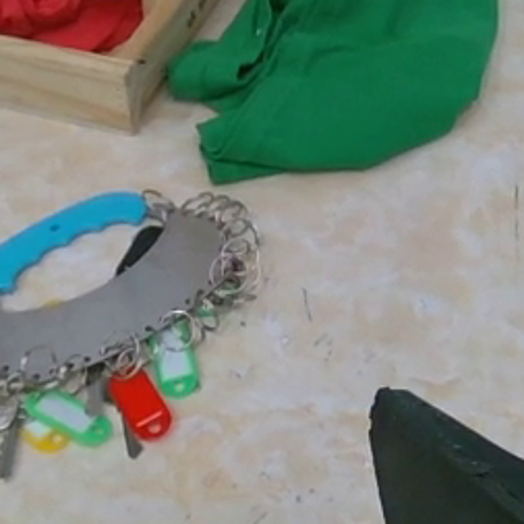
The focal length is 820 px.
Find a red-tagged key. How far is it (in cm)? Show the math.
Location: (137, 398)
Opposite edges: (124, 378), (160, 436)
Apparent span = sqrt((160 - 124)^2 + (436 - 378)^2) = 68 px
Real span ≈ 3.8 cm
Depth = focal length * real span / apparent span = 820 * 3.8 / 68 = 45.8 cm
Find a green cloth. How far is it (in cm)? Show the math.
Location: (353, 56)
Opposite edges: (171, 70), (494, 36)
Apparent span = sqrt((494 - 171)^2 + (70 - 36)^2) = 325 px
Real span ≈ 23.5 cm
Depth = focal length * real span / apparent span = 820 * 23.5 / 325 = 59.3 cm
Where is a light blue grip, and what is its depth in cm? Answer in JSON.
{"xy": [63, 226], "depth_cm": 51.3}
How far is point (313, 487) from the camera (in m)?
0.398
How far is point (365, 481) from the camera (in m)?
0.398
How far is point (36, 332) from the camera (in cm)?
46.2
